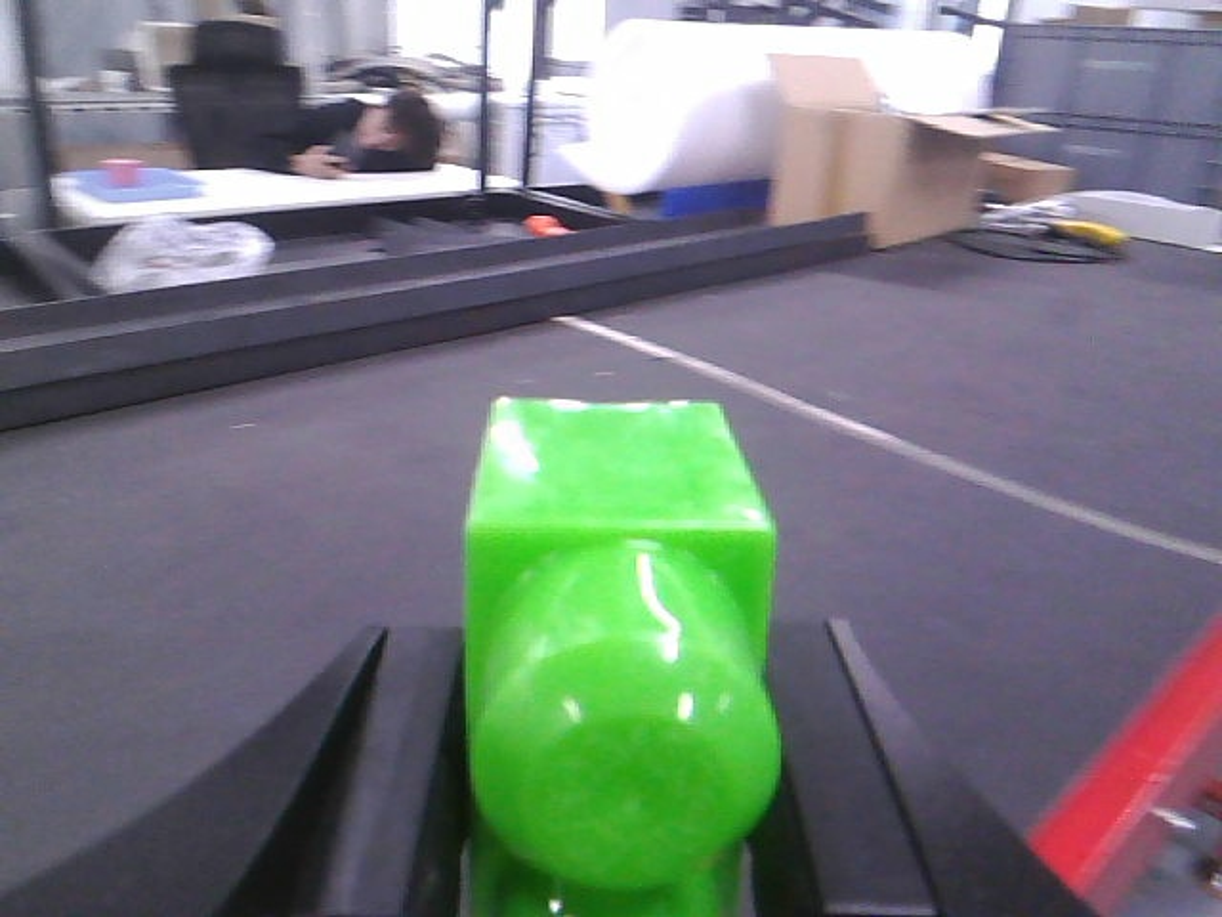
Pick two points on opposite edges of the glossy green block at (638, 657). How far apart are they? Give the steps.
True span ≈ 3.2 cm
Opposite edges: (464, 657), (766, 657)
Span in pixels = 766 − 464 = 302 px
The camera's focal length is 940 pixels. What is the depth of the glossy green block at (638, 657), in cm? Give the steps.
Distance from the camera = focal length × true span / span in pixels = 940 × 3.2 / 302 = 10.0 cm
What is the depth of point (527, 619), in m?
0.09
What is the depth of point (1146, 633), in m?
0.66
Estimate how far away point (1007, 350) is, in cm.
122.0
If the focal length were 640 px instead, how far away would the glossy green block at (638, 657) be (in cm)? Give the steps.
Distance from the camera = focal length × true span / span in pixels = 640 × 3.2 / 302 = 6.8 cm
